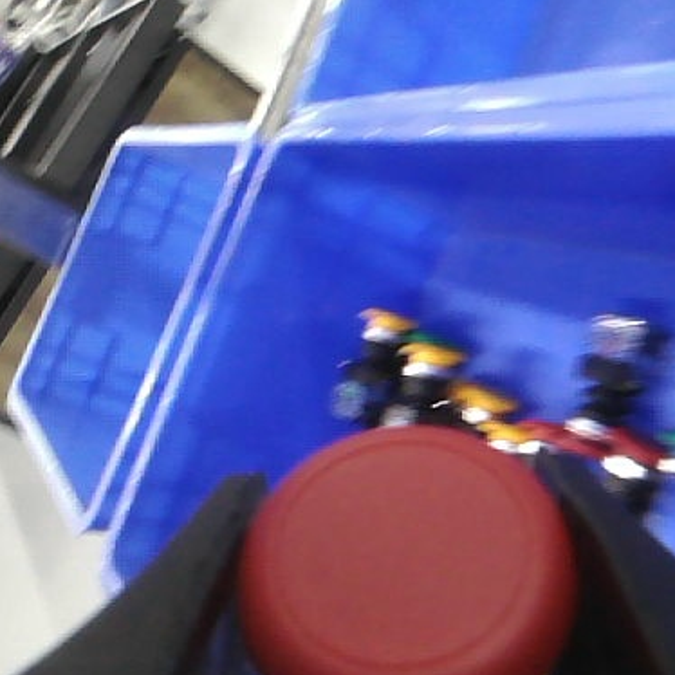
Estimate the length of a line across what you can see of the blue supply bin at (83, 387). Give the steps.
Real size ≈ 33.2 cm
Edge pixels: (50, 481), (182, 128)
Apparent size = √((182 − 50)² + (481 − 128)²) = 377 px
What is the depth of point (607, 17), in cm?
62.0
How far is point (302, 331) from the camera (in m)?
0.64
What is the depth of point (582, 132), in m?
0.34
